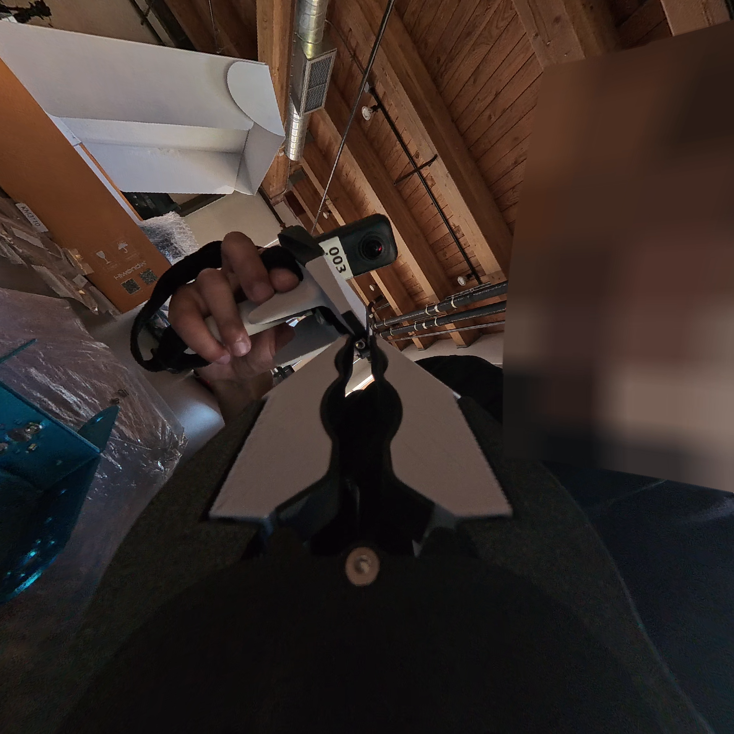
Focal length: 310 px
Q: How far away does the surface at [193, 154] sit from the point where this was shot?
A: ~641 millimetres.
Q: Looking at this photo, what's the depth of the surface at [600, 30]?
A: ~1698 millimetres.
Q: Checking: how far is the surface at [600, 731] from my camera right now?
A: ~37 millimetres.
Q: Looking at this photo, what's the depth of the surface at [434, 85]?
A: ~2729 millimetres.
